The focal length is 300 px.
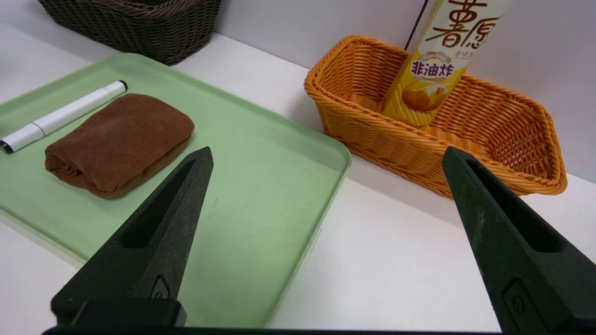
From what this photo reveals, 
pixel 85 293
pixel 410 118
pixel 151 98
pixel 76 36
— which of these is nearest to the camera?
pixel 85 293

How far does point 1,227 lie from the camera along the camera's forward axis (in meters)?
0.26

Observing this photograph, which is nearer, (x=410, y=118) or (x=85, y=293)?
(x=85, y=293)

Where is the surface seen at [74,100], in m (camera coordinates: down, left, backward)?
(-0.088, 0.288, -0.381)

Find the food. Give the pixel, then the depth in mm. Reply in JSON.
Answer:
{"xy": [438, 70], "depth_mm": 316}

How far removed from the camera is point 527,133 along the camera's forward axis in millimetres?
388

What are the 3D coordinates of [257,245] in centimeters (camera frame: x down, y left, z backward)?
(7.3, 4.1, -28.9)

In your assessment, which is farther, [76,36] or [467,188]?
[76,36]

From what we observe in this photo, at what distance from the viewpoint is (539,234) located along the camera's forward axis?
0.08 m

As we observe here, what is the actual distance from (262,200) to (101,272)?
0.26 metres

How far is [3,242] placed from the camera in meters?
0.26

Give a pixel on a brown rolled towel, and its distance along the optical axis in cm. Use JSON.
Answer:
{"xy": [121, 139], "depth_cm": 28.2}

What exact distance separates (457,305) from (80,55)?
23.29 inches

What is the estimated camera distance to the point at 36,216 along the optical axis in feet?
0.90

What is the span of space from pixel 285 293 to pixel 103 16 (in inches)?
17.20

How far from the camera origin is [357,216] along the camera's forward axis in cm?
33.5

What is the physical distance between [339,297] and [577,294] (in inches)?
8.98

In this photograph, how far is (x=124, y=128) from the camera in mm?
289

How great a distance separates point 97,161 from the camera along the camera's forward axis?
0.27 m
